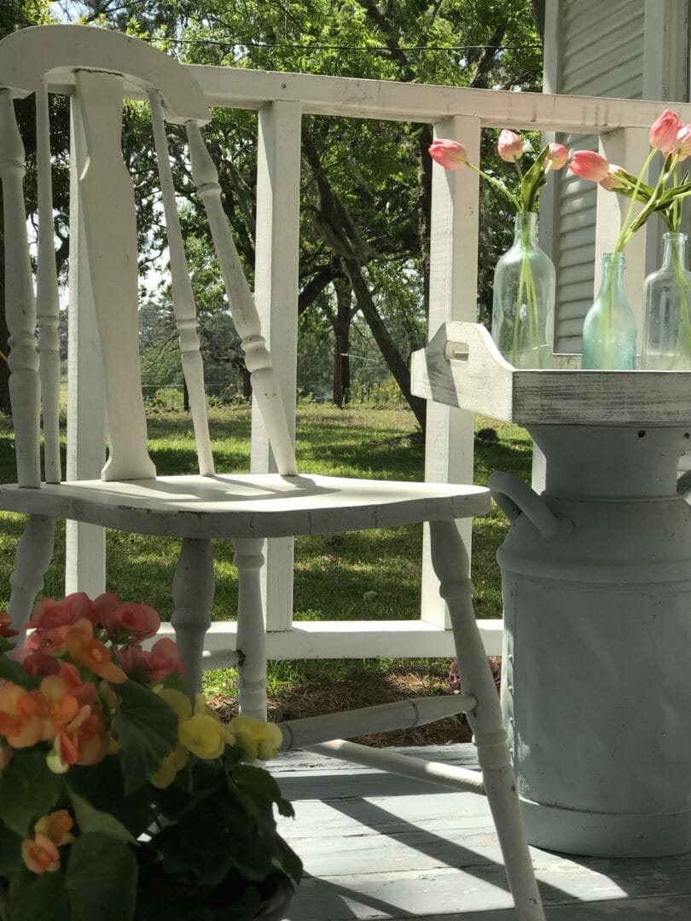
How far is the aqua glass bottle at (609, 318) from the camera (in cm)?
143.2
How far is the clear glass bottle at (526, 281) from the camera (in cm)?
147.2
